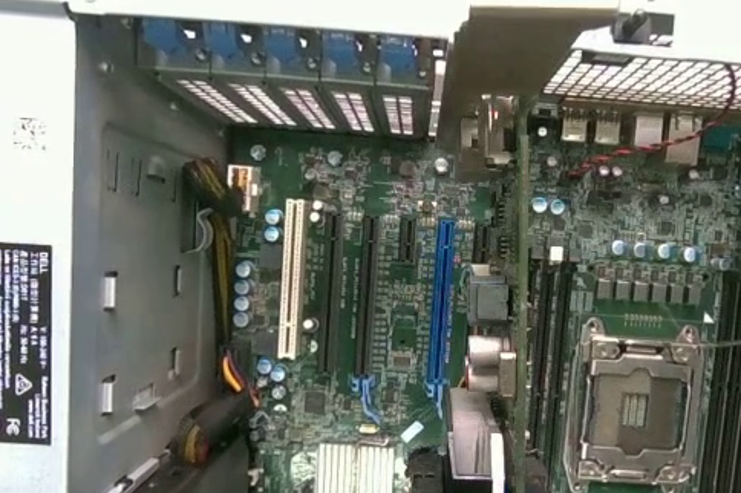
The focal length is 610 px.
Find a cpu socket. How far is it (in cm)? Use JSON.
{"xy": [633, 389], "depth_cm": 34.1}
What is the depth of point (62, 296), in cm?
18.9
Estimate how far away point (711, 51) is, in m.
0.18
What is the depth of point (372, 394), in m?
0.34
